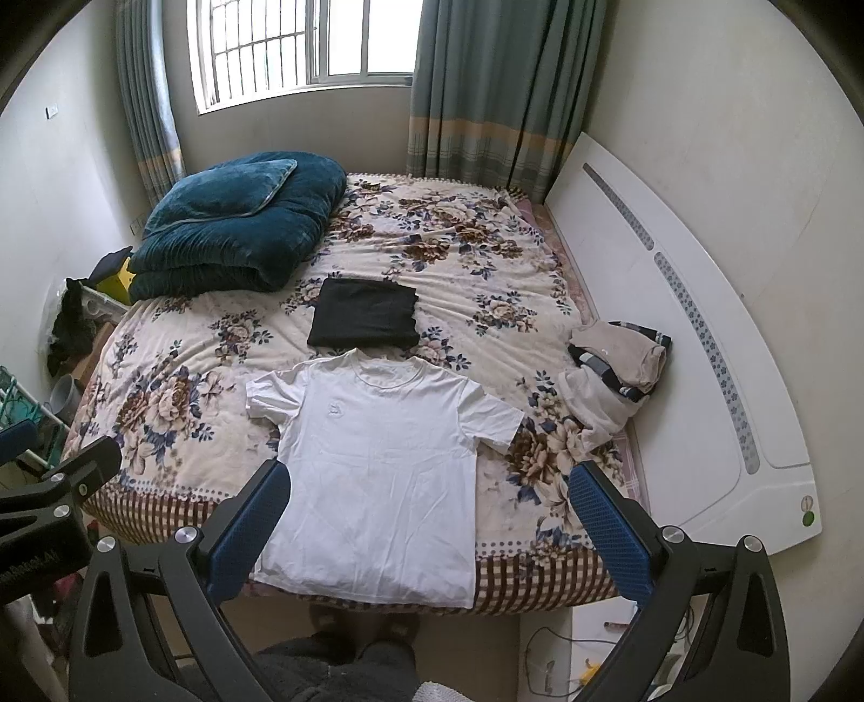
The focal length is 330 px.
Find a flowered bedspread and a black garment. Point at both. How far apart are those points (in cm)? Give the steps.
Flowered bedspread: pixel (496, 315), depth ≈ 98.1 cm
Black garment: pixel (355, 313), depth ≈ 91.7 cm
Gap across the image ≈ 41.2 cm
Depth gap = 98.1 - 91.7 = 6.4 cm
Straight-line distance = √(gap across the image² + depth gap²) = √(41.2² + 6.4²) = 41.7 cm
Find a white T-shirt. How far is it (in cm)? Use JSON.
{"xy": [379, 439], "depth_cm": 73.2}
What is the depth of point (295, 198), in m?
0.985
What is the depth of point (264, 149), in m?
1.418
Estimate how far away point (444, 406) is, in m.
0.807
